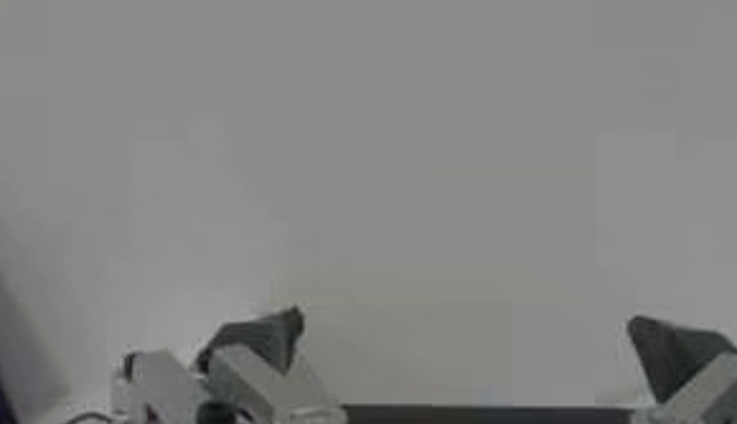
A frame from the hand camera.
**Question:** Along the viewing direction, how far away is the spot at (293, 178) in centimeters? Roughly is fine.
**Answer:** 75

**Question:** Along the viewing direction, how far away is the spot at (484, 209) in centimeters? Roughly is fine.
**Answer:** 72

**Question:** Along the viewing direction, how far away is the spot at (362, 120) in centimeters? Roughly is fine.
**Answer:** 72

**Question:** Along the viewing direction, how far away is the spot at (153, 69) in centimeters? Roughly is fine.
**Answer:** 74

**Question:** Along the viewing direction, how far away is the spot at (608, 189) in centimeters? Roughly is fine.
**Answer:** 69

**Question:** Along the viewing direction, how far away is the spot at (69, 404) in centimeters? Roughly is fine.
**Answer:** 82

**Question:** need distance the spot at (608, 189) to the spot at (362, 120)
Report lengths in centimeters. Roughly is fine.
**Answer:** 22

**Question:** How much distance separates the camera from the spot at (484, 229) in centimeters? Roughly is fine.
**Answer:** 73

